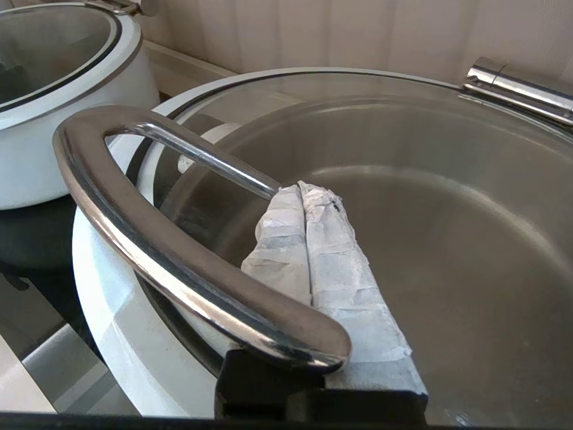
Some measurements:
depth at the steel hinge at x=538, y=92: 33 cm
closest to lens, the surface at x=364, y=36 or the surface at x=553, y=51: the surface at x=553, y=51
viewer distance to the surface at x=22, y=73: 56 cm
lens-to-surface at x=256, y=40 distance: 52 cm
